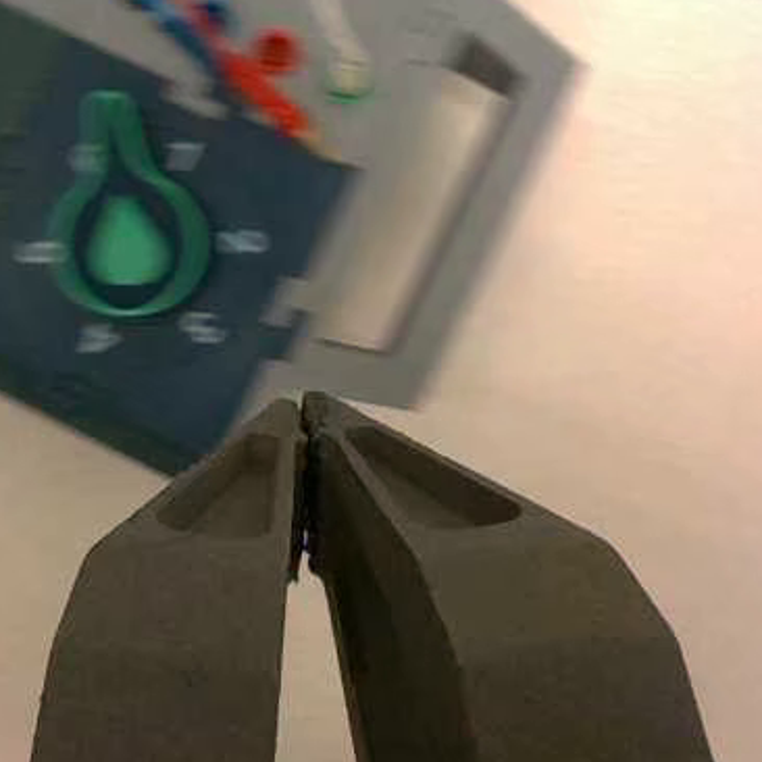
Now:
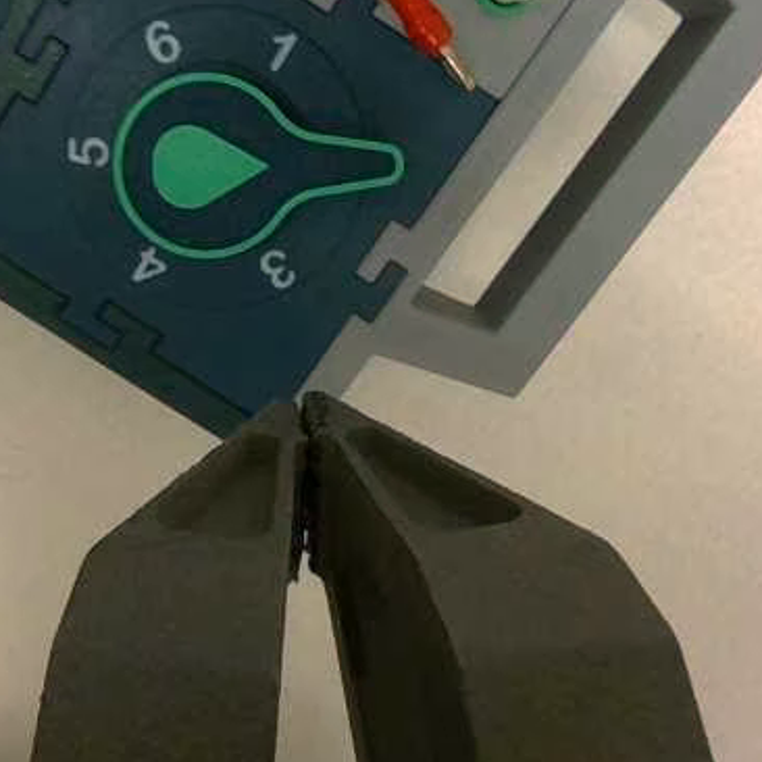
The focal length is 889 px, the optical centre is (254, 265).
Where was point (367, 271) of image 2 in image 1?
[272, 319]
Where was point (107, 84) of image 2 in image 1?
[51, 198]
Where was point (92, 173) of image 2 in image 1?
[42, 270]
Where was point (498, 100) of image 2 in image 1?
[355, 169]
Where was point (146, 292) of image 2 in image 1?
[95, 361]
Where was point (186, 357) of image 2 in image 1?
[134, 412]
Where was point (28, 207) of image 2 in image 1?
out of view
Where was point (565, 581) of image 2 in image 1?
on the gripper
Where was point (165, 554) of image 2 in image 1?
on the gripper
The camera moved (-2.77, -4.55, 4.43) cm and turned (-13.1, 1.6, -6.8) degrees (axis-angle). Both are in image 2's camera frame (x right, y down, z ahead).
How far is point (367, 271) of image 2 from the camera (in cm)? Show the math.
In image 1: (272, 319)
Lens distortion: small
With the camera's turn undone = (272, 319) rotated by (13.1, -1.6, 6.8) degrees = (253, 115)
Disparity in y = 115 - 271 = -156 px
Pixels from centre = 115 - 265 = -150 px
Depth = (focal length × move down - pixels from centre × move ahead) / disparity = (889 × (-4.55) - (-150) × 4.43) / (-156) = (-4044.95 - (-664.5)) / (-156) = -3380.45 / (-156) = 21.7 cm
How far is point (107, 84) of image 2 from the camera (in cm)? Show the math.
In image 1: (51, 198)
Lens distortion: small
With the camera's turn undone = (51, 198) rotated by (13.1, -1.6, 6.8) degrees = (37, -42)
Disparity in y = -42 - 84 = -126 px
Pixels from centre = -42 - 265 = -307 px
Depth = (focal length × move down - pixels from centre × move ahead) / disparity = (889 × (-4.55) - (-307) × 4.43) / (-126) = (-4044.95 - (-1360.01)) / (-126) = -2684.94 / (-126) = 21.3 cm
